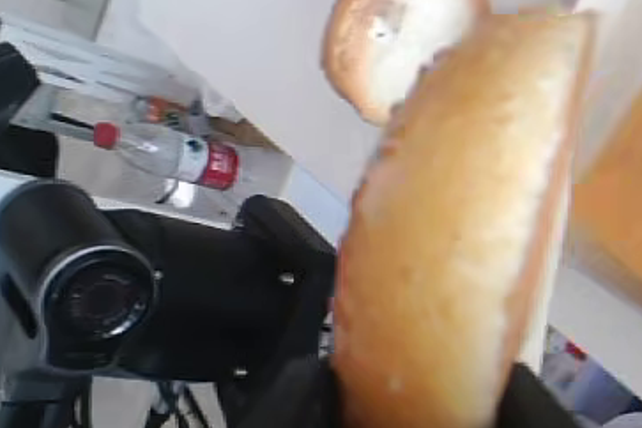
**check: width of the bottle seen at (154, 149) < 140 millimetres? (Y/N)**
Y

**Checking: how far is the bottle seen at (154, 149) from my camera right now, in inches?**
The camera is separated from the bottle seen at (154, 149) by 45.9 inches.

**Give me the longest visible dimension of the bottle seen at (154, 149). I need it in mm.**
Lengthwise, the bottle seen at (154, 149) comes in at around 215 millimetres.

